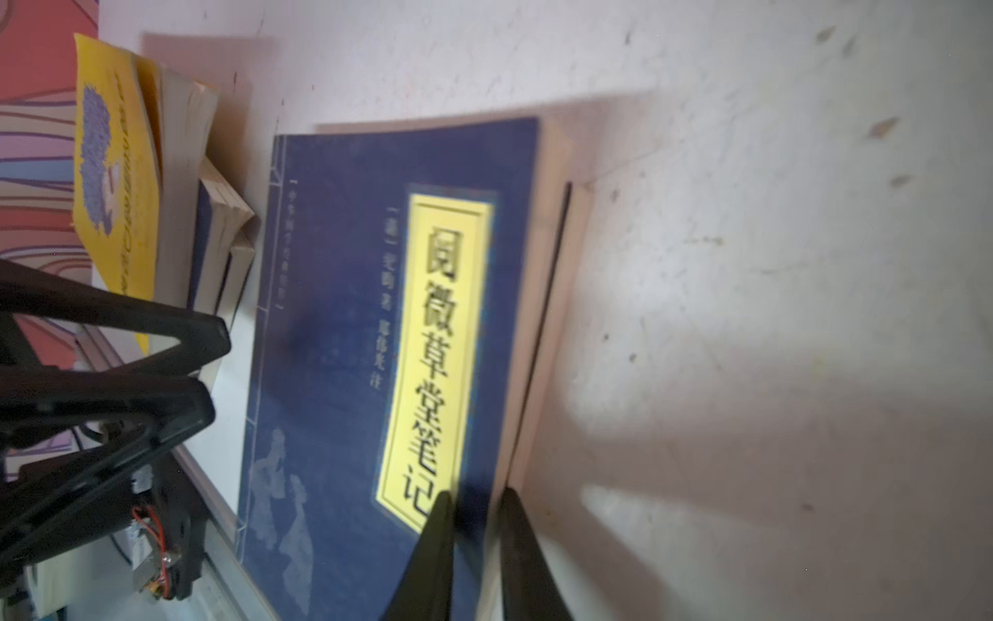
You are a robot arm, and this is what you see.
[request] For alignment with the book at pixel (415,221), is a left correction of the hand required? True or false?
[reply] true
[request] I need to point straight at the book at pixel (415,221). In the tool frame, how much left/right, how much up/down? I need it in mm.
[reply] left 20 mm; up 64 mm
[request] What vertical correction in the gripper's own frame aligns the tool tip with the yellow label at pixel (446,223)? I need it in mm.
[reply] up 65 mm
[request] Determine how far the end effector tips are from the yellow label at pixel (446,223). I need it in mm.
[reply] 74 mm
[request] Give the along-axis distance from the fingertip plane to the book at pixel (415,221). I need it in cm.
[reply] 4.1 cm
